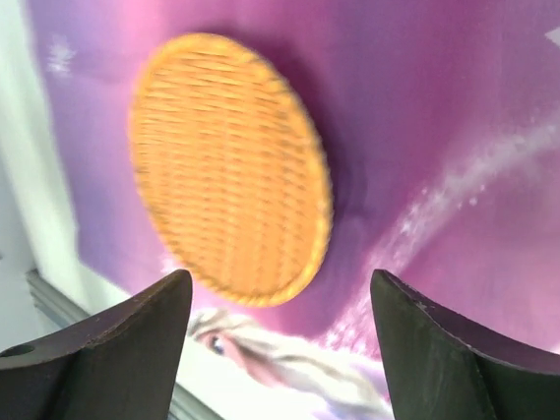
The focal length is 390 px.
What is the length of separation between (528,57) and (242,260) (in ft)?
0.660

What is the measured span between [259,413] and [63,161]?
340 millimetres

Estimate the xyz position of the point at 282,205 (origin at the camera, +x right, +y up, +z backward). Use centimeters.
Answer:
(0.2, 0.3, -23.3)

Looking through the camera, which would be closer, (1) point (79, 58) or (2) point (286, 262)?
(2) point (286, 262)

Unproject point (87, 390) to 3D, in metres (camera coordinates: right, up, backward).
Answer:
(-0.036, -0.033, -0.070)

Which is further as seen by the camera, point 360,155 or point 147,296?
point 360,155

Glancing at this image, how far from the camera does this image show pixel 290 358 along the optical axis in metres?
0.289

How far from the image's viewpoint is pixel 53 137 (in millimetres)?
430

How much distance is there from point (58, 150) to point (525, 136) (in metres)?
0.444

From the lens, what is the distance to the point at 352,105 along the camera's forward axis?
7.55 inches

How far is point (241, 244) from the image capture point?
273mm

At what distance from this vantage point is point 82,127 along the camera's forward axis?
377 millimetres

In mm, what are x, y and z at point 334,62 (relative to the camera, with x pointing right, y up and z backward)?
(27, 72, -191)

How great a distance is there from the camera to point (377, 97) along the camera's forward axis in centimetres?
18.3

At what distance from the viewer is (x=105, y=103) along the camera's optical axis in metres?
0.335

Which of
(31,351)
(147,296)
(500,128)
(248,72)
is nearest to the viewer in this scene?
(31,351)

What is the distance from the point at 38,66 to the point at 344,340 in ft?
1.289

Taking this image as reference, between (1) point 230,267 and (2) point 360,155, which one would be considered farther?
(1) point 230,267

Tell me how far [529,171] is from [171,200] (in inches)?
9.45

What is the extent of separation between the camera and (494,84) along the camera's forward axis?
0.150 meters

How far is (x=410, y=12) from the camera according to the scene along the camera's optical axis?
0.162 metres

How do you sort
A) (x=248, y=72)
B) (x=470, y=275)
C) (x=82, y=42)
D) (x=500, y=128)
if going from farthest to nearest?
(x=82, y=42) → (x=248, y=72) → (x=470, y=275) → (x=500, y=128)

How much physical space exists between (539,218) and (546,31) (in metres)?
0.071
